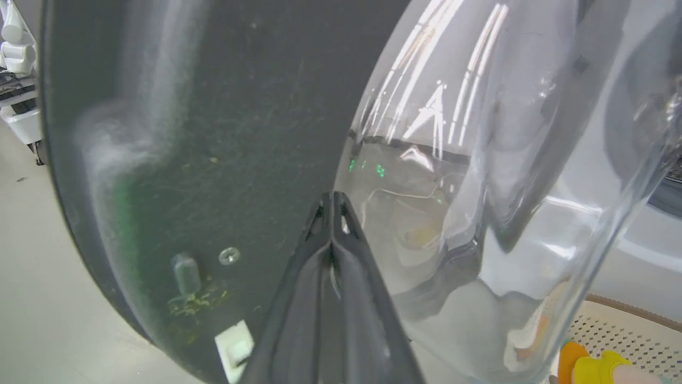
Q: Find the depth of the spot at pixel (615, 302). In cm, please.
A: 40.6 centimeters
Q: Find the depth of the spot at pixel (595, 292). In cm, please.
A: 44.2 centimeters
Q: Find the depth of the spot at pixel (598, 318). In cm, please.
A: 41.9 centimeters
Q: Find the depth of the spot at pixel (589, 309). In cm, please.
A: 41.4 centimeters
Q: Find the depth of the spot at pixel (610, 335). In cm, please.
A: 42.4 centimeters
